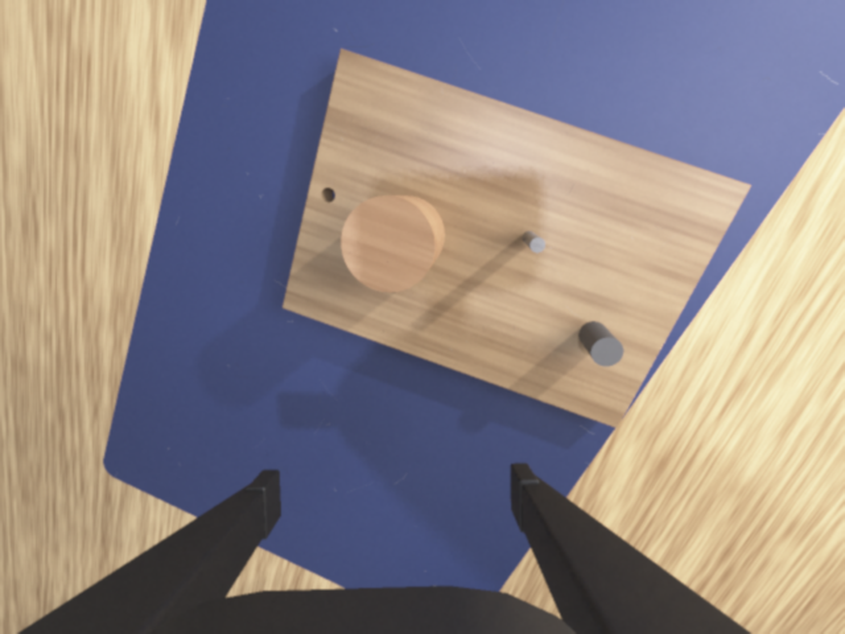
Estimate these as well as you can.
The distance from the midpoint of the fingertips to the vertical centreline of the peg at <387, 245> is 81 millimetres.
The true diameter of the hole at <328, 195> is 7 millimetres.
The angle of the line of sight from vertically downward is 18°.
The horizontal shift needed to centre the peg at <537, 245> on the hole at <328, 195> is 96 millimetres.
